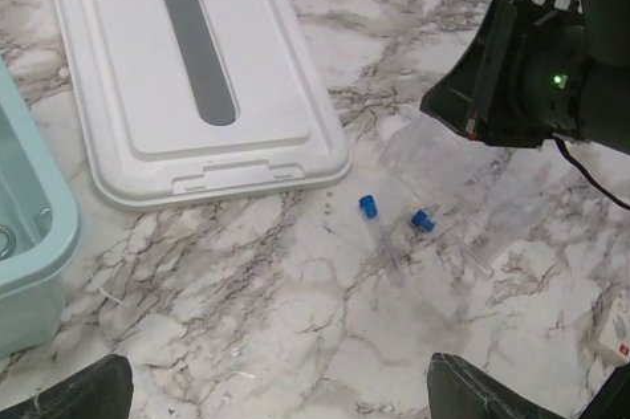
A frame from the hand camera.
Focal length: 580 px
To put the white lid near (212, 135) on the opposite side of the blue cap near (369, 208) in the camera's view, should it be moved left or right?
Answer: Right.
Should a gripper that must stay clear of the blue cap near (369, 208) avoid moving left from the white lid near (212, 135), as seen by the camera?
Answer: No.
